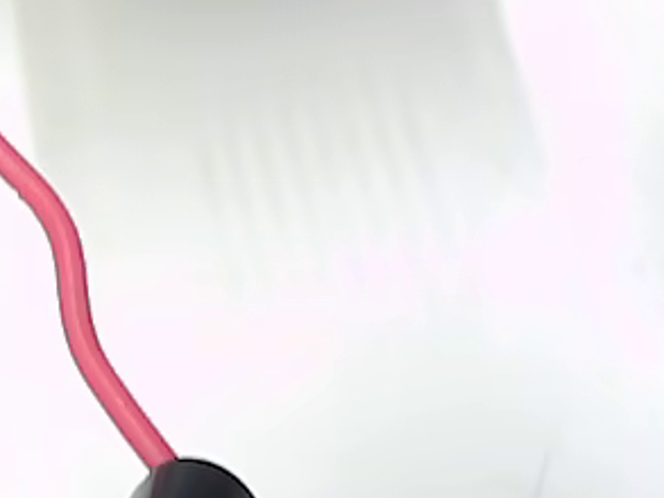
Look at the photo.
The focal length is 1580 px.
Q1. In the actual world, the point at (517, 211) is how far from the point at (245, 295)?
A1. ~0.047 m.

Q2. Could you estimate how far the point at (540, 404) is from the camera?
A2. ~0.249 m.

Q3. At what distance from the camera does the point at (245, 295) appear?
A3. ~0.262 m.

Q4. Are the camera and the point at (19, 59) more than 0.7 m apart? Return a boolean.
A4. False

